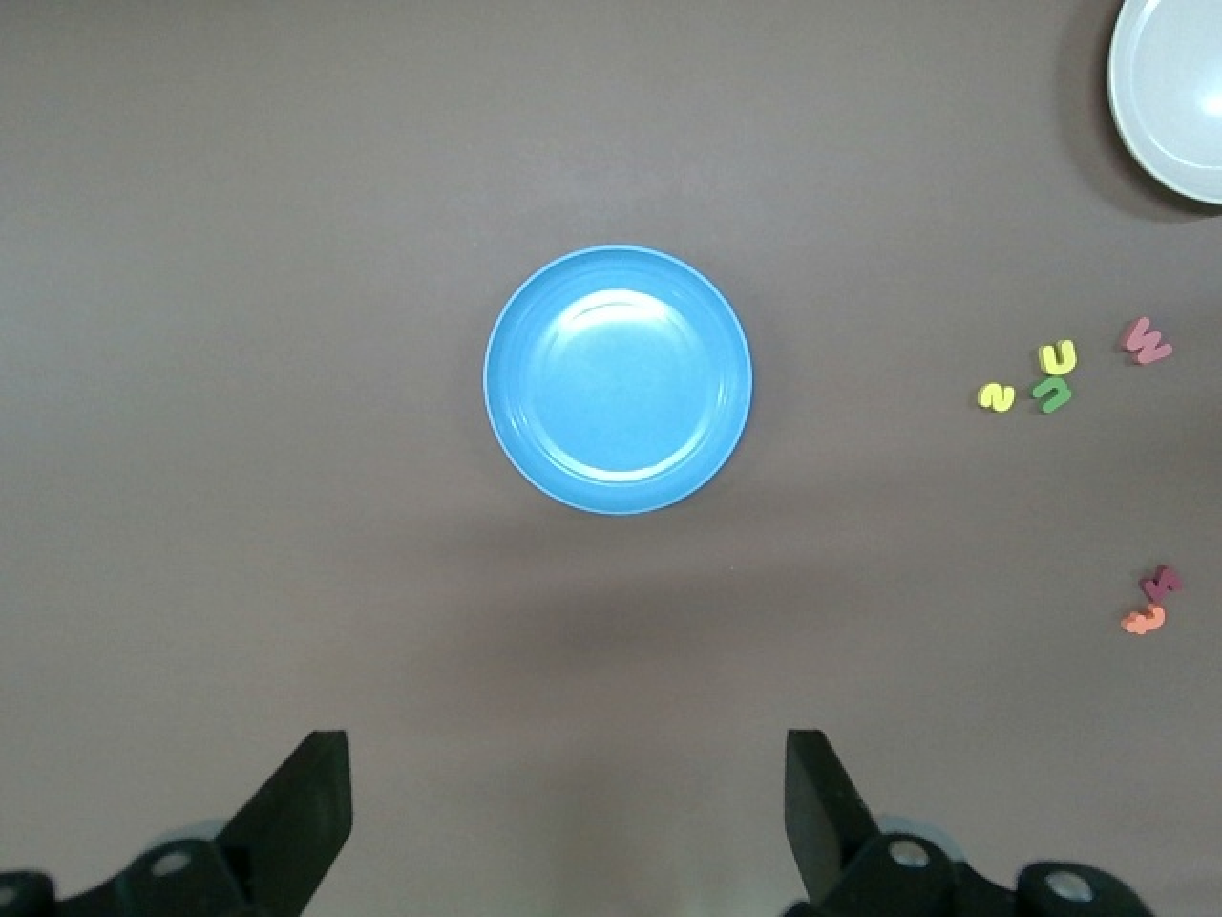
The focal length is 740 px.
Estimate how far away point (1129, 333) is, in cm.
55.0
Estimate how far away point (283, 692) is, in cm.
62.0
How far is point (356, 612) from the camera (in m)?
0.606
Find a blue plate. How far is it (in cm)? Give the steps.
Location: (617, 363)
Edges: (484, 379), (751, 379)
Size in the image = 751 - 484 = 267 px
Physical size ≈ 19.7 cm
Distance = focal length · physical size / size in the image = 740 · 19.7 / 267 = 54.6 cm
